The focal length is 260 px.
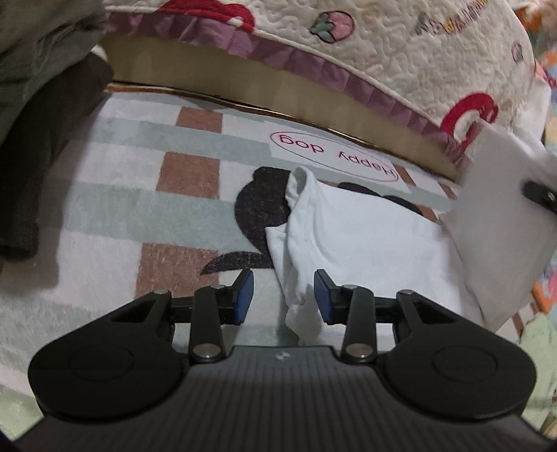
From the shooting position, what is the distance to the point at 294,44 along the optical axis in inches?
14.56

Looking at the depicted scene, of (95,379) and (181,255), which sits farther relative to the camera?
(181,255)

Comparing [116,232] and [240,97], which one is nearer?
[116,232]

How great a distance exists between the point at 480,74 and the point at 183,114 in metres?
0.64

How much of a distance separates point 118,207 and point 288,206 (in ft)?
0.61

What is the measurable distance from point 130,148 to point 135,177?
2.06 inches

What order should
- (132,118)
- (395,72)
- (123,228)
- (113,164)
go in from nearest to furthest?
(123,228) < (113,164) < (132,118) < (395,72)

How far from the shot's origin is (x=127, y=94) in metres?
0.34

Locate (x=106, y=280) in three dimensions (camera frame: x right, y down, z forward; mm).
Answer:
(-137, 52, 164)

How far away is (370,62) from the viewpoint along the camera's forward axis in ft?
1.33

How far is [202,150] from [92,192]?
15.0cm

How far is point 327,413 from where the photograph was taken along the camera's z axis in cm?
4.0

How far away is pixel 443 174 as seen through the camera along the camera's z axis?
652mm

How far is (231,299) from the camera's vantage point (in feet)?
0.34

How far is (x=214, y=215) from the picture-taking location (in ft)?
0.83

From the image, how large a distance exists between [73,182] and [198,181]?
0.469 feet

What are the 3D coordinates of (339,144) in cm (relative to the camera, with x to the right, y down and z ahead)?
(11.1, -13.4, 48.2)

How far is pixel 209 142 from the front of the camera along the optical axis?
0.33 m

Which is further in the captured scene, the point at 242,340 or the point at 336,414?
the point at 242,340

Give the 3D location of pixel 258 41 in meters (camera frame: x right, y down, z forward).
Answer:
(-0.038, -0.281, 0.353)

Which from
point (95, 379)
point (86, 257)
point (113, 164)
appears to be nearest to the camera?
point (95, 379)

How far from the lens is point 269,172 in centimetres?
33.3
